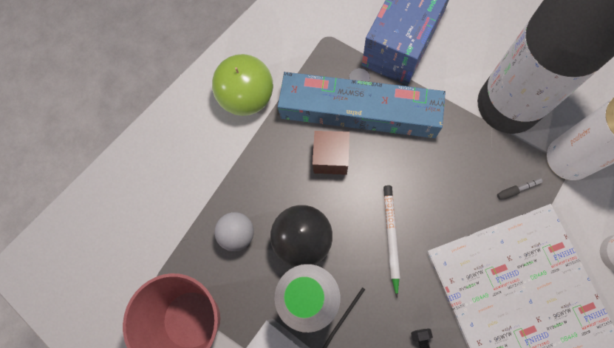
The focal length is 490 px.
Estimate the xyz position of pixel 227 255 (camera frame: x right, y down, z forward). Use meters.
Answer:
(-0.090, 0.092, 0.557)

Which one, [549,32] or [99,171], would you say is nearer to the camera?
[549,32]

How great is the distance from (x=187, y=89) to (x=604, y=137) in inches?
18.03

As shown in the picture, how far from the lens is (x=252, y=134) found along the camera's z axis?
59.5 cm

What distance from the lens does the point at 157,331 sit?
20.41 inches

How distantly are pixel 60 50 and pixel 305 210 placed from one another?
1.210 m

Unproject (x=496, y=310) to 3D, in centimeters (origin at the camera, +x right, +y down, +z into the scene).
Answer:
(20.0, 14.4, 52.1)

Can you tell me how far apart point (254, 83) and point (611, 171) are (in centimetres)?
41.8

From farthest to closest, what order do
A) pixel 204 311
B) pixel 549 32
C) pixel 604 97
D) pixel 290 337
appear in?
pixel 604 97 > pixel 204 311 > pixel 290 337 > pixel 549 32

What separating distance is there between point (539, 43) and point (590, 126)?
10.8 cm

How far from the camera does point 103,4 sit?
144.2 cm

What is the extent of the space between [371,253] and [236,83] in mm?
241

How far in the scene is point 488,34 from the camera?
0.615 m

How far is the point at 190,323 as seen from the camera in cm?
53.6

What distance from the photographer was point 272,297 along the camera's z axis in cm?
54.4

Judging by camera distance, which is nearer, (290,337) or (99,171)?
(290,337)

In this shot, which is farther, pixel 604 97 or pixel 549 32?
pixel 604 97

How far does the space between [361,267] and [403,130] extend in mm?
164

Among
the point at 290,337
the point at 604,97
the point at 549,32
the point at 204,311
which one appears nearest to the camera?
the point at 549,32

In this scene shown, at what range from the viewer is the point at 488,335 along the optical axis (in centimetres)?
51.5

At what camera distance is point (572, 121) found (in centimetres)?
58.1

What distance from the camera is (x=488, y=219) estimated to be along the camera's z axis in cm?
55.5

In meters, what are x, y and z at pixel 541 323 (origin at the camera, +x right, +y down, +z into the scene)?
(0.245, 0.157, 0.516)
